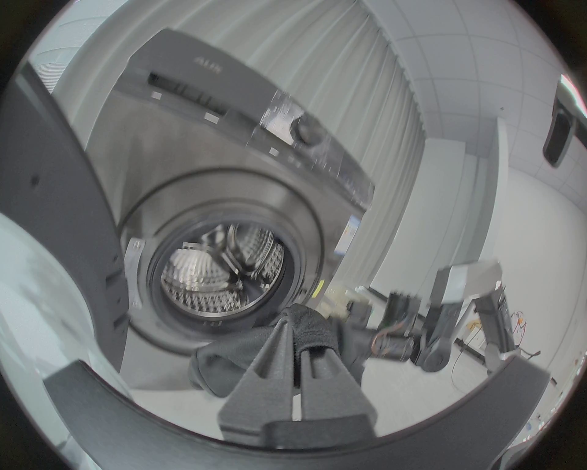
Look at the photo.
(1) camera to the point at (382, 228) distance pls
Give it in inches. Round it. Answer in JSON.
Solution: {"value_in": 70}
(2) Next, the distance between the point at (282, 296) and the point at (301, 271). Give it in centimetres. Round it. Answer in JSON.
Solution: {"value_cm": 9}
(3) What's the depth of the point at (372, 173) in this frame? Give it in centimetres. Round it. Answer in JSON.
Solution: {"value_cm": 128}
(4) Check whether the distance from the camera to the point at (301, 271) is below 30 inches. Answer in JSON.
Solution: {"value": true}
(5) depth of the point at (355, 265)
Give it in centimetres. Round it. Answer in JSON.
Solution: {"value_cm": 170}
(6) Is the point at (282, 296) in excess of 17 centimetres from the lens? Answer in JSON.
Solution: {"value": true}
